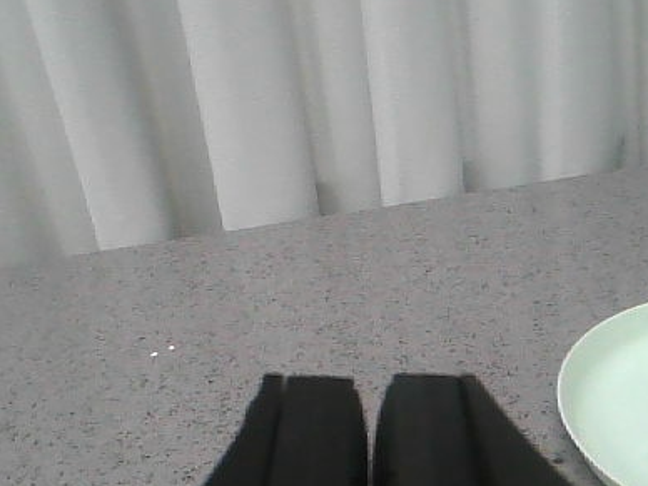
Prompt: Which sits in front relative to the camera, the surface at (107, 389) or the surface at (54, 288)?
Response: the surface at (107, 389)

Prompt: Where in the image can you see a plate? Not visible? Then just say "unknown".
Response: (623, 396)

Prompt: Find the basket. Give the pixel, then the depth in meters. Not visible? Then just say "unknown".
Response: unknown

